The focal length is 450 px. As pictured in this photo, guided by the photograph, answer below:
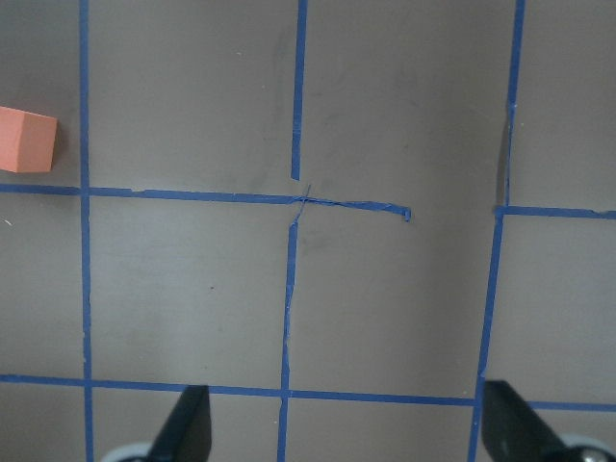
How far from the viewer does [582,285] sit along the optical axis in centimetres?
52.7

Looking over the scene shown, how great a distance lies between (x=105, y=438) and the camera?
56.6 cm

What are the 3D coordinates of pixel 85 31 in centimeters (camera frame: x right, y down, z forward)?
(-25.0, -22.4, 49.6)

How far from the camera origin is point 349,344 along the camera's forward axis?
542mm

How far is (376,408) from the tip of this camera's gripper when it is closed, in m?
0.43

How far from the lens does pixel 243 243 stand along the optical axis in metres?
0.53

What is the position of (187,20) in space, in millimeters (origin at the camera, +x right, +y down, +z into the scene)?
(-135, -234, 492)

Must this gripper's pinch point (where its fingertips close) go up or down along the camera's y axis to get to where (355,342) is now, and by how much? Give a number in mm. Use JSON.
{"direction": "down", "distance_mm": 75}

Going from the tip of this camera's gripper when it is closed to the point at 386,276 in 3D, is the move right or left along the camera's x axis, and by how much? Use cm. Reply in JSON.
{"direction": "right", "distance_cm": 7.9}

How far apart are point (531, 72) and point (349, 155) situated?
220 mm

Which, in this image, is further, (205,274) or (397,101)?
(205,274)

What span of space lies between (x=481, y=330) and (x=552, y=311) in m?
0.09

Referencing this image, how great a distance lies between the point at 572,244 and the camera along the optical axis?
1.708 feet

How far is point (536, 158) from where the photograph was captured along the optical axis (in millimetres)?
507

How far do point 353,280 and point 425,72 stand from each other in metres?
0.25

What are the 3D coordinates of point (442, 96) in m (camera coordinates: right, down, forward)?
(0.148, -0.152, 0.499)

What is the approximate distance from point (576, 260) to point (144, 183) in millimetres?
512

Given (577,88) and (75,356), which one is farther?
(75,356)

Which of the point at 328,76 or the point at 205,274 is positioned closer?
the point at 328,76

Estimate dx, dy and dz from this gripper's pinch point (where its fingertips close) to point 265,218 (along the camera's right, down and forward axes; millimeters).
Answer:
(-64, -73, 362)

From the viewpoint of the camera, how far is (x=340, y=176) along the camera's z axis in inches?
20.23

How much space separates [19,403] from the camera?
0.56 meters

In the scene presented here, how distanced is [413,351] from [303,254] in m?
0.18

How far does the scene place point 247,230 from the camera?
1.721 feet

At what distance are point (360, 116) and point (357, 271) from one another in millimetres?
179
